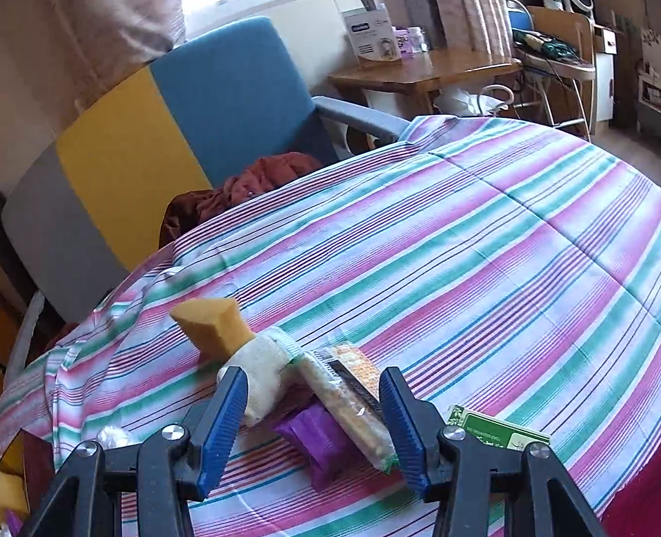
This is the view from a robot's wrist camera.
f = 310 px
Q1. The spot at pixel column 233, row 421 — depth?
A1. 0.092 metres.

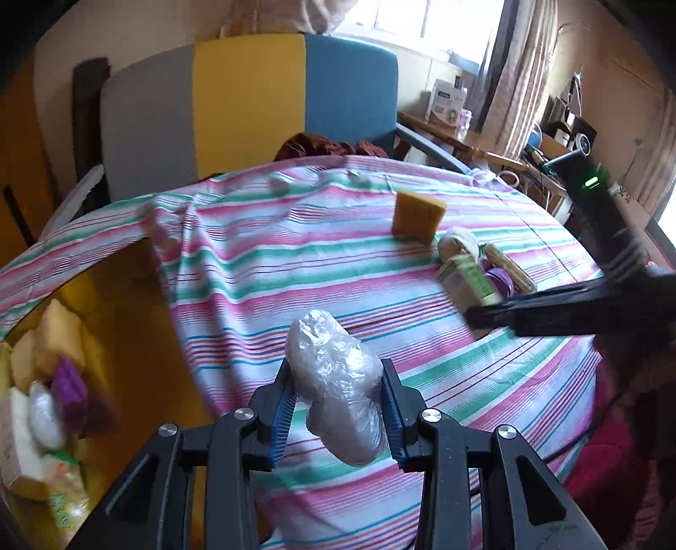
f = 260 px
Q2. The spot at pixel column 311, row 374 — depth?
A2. 0.093 metres.

